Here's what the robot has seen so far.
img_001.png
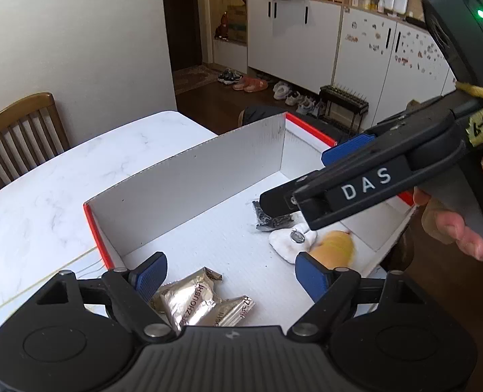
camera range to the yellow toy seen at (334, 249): 263 mm.
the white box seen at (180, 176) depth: 284 mm.
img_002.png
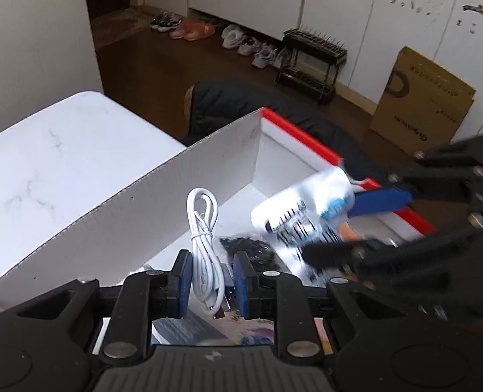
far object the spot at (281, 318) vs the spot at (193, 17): The spot at (193, 17).
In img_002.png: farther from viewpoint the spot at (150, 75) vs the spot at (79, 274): The spot at (150, 75).
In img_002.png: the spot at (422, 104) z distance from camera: 1332 mm.
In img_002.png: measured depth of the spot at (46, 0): 751 mm.
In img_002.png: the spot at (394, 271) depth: 128 mm.
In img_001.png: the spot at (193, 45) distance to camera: 2616 mm.
